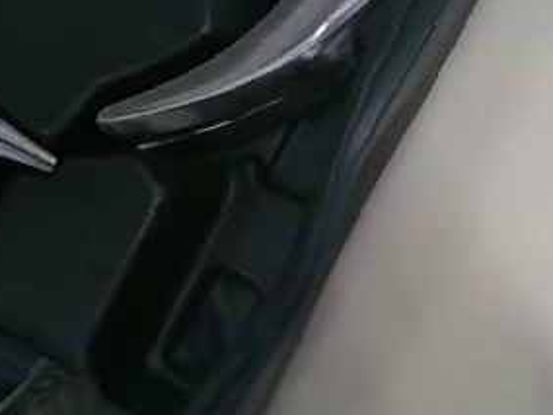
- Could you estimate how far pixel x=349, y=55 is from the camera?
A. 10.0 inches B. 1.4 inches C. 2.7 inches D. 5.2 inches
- D.
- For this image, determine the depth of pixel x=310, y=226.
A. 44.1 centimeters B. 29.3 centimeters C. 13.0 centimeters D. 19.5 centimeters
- C.
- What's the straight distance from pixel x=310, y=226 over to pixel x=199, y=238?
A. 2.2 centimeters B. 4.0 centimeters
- A.
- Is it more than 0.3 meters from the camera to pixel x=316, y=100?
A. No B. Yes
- A.
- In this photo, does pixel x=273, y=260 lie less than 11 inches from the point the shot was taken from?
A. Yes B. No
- A.
